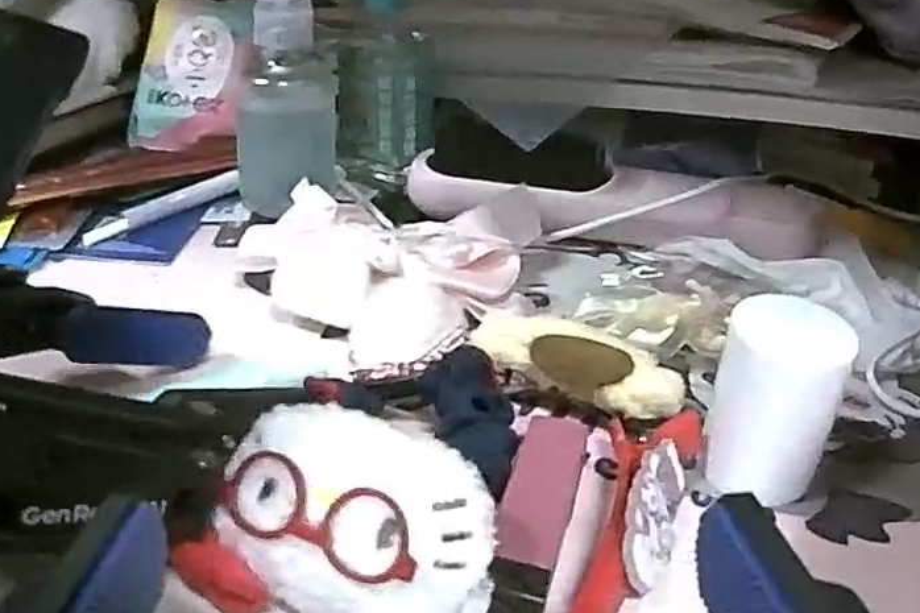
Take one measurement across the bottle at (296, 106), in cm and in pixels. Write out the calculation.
Actual size ≈ 4.6 cm
Edge pixels: (239, 106), (336, 106)
Apparent size = 336 - 239 = 97 px
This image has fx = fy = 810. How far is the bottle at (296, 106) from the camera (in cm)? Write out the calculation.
Depth = focal length · actual size / apparent size = 810 · 4.6 / 97 = 38.4 cm
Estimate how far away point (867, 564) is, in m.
0.20
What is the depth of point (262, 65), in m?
0.36
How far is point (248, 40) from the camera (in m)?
0.43
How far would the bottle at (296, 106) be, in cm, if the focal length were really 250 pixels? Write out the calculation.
Depth = focal length · actual size / apparent size = 250 · 4.6 / 97 = 11.9 cm
